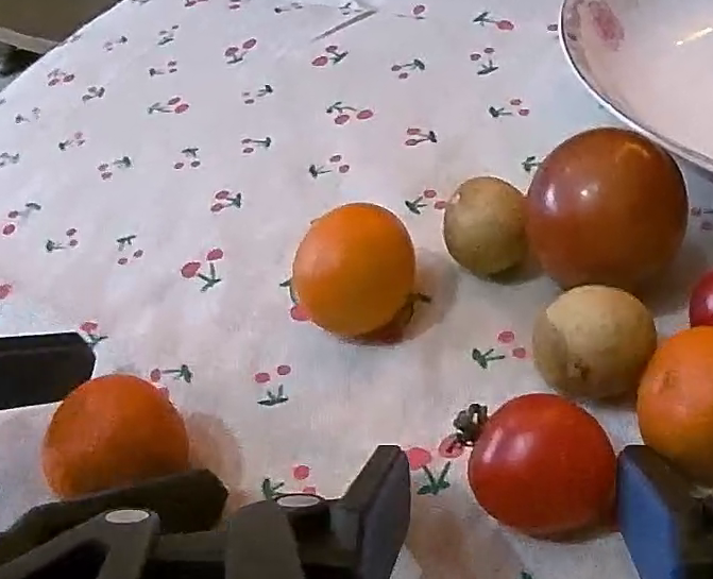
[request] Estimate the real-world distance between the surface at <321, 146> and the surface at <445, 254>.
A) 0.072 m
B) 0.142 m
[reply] A
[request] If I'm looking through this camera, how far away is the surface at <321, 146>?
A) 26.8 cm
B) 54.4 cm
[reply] A
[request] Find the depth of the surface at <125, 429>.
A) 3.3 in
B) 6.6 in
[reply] B
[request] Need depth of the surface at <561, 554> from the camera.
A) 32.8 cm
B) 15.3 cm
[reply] B
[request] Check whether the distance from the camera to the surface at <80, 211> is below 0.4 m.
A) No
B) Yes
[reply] B
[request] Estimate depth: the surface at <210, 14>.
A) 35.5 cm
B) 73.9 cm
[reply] A
